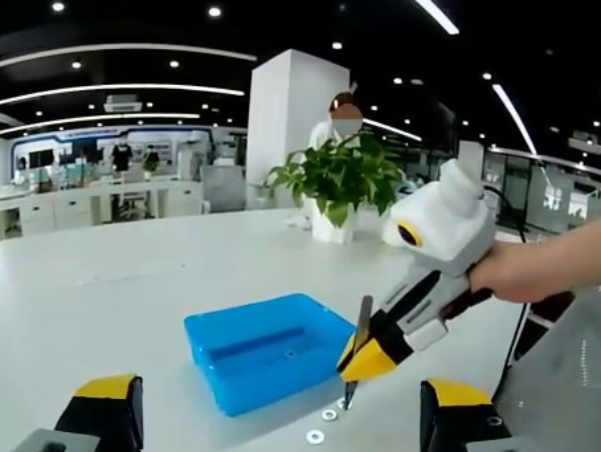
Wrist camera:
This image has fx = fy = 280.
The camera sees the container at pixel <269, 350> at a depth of 32.1 cm.
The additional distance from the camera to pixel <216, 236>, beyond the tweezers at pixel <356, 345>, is 60.3 cm.
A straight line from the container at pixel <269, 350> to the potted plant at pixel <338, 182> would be 50.4 cm long.
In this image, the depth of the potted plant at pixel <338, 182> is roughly 72.5 cm.
